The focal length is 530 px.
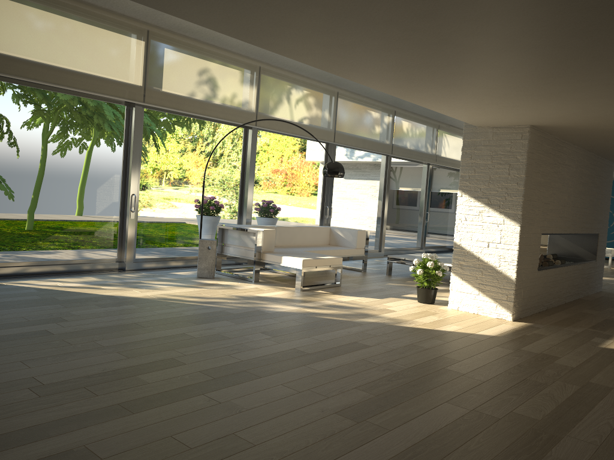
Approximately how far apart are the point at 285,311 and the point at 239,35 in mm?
2769

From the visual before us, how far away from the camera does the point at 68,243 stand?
6.19 metres

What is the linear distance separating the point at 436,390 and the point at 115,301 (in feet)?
10.1

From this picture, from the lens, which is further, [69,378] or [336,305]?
[336,305]

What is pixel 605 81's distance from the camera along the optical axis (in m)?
3.39

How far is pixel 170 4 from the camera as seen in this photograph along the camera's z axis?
8.40ft

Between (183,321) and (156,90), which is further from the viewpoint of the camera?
(156,90)

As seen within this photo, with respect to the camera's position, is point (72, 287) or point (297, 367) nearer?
point (297, 367)

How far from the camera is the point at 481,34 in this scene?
2664 mm

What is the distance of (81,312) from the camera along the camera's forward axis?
4.36 m

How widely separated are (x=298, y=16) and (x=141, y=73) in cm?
439

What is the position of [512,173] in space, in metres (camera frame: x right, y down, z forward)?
(2.06, -0.50, 5.31)

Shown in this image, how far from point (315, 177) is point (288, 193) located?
70 cm

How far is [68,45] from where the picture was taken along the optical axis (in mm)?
5755

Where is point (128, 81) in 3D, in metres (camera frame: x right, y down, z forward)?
(-2.13, -1.68, 6.31)

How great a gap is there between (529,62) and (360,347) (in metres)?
2.23

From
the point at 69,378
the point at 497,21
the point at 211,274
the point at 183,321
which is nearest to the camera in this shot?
the point at 497,21

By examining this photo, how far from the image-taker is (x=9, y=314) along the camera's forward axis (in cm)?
415

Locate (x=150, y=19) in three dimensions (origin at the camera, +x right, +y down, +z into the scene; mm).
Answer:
(-1846, -2409, 6282)

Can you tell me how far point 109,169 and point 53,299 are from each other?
2.19 meters

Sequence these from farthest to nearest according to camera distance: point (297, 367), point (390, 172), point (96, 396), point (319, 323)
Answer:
point (390, 172)
point (319, 323)
point (297, 367)
point (96, 396)

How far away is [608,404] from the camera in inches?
122

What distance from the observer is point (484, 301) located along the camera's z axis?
5.49 m
